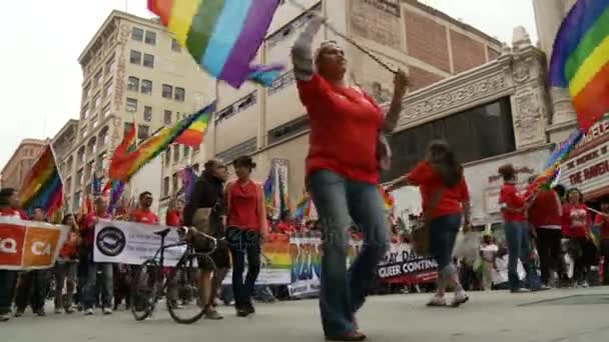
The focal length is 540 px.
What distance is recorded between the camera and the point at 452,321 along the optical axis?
4.11 m

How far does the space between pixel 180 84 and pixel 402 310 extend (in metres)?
64.5

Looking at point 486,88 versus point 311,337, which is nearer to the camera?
point 311,337

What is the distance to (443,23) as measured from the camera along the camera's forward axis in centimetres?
3191

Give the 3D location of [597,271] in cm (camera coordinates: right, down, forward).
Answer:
(629, 216, 1150)

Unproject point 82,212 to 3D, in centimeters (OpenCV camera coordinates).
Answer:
(-423, 79, 1022)

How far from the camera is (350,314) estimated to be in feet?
10.7

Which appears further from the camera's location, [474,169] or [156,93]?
[156,93]

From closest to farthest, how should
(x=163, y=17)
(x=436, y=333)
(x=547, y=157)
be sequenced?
(x=436, y=333)
(x=163, y=17)
(x=547, y=157)

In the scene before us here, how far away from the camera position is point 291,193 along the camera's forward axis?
29.8m

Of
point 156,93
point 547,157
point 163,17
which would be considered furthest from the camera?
point 156,93

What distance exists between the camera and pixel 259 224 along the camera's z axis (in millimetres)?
6227

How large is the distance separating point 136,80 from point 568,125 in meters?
54.1

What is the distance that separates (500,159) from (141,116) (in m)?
49.4

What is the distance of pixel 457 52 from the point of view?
106 ft

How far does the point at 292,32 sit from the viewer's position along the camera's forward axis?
3100cm

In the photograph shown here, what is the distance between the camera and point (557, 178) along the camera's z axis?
28.8 feet

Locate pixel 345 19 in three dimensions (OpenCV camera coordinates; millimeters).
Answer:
(2086, -7802, 27531)

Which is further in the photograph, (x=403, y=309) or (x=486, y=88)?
(x=486, y=88)

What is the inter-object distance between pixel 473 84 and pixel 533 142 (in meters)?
3.79

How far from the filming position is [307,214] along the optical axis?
17766mm

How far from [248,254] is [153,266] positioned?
1121mm

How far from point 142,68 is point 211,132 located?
2922 cm
